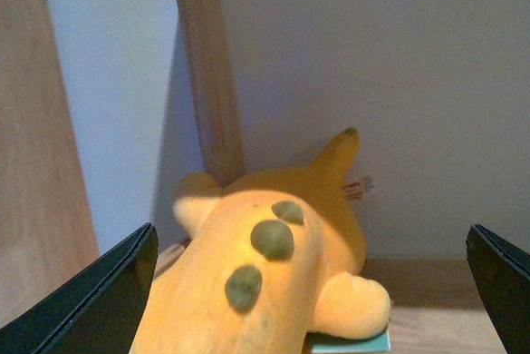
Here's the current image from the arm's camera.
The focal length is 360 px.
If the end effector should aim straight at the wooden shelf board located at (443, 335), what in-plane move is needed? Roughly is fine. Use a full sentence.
Move 11 centimetres right and 18 centimetres down to align with the wooden shelf board located at (443, 335).
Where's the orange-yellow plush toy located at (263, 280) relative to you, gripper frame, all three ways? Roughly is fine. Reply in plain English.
2 centimetres left, 7 centimetres down and 5 centimetres forward to reach the orange-yellow plush toy located at (263, 280).
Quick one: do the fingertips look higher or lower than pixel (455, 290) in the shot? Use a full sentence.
The fingertips are higher in the shot.
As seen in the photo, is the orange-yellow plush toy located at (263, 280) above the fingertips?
No.
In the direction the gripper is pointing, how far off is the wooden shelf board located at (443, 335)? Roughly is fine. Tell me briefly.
9 centimetres in the pointing direction.
